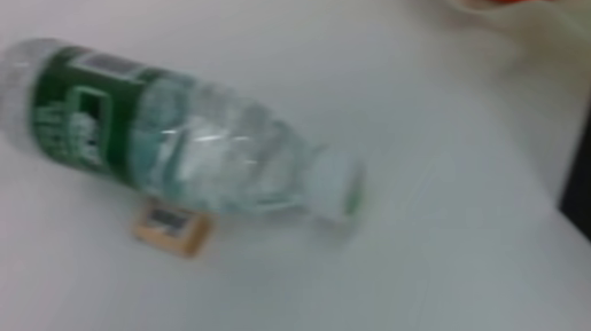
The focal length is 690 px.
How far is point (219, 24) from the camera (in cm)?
40.5
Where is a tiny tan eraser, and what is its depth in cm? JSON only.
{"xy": [177, 230], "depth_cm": 33.4}
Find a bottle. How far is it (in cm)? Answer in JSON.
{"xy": [164, 133], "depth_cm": 30.9}
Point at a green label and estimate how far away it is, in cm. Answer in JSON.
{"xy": [87, 93], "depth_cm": 31.3}
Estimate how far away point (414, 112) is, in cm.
36.8
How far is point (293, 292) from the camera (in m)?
0.330
